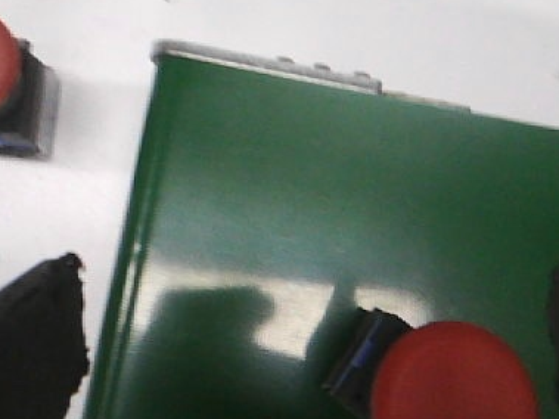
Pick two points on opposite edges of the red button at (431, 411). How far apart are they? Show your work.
Actual size ≈ 3.7 cm
Edges: (372, 411), (537, 411)
Apparent size = 537 - 372 = 165 px
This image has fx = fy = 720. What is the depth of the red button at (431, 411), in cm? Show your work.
Depth = focal length · actual size / apparent size = 720 · 3.7 / 165 = 16.1 cm
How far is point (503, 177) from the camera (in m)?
0.25
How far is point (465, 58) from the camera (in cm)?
33.6
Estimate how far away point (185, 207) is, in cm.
23.7
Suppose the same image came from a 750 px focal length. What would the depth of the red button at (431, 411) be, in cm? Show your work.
Depth = focal length · actual size / apparent size = 750 · 3.7 / 165 = 16.8 cm
